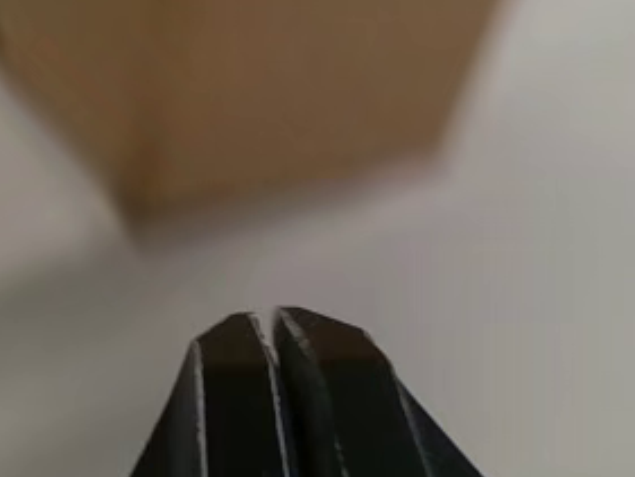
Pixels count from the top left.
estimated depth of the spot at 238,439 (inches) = 2.7
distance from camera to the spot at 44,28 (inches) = 5.9
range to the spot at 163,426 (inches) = 2.8
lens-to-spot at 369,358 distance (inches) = 3.1
